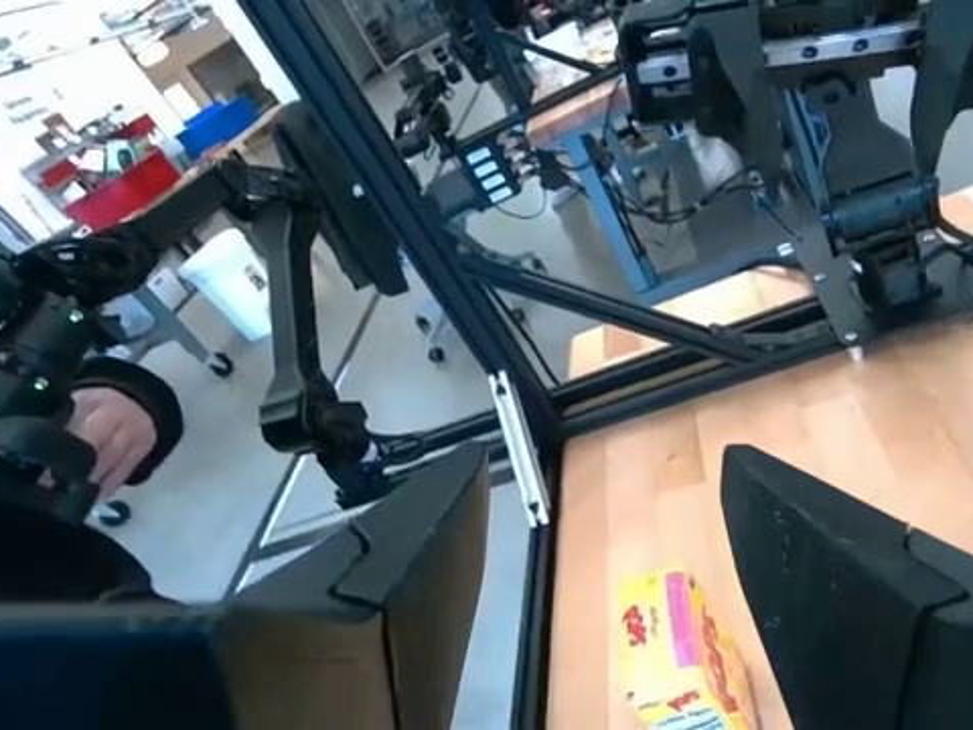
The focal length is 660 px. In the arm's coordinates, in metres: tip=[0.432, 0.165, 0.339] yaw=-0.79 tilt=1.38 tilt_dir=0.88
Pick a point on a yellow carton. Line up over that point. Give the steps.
Yellow carton: at (676, 649)
Going straight down, the gripper lands: below the image
Offset right in the image ≈ -0.061 m
Offset up in the image ≈ 0.116 m
Image right, in the arm's axes = (cos(yaw), sin(yaw)) = (cos(-0.79), sin(-0.79)) = (0.704, -0.710)
Image up, in the arm's axes = (-sin(yaw), cos(yaw)) = (0.710, 0.704)
Move = offset right × image right + offset up × image up = -0.061 × (0.704, -0.710) + 0.116 × (0.710, 0.704) = (0.039, 0.125) m
Target = tip + move = (0.432, 0.165) + (0.039, 0.125) = (0.471, 0.290) m
Length of the move = √(0.039² + 0.125²) = 0.131 m
Lined up to begin with (within 0.02 m)? 0.131 ≥ 0.02, so no
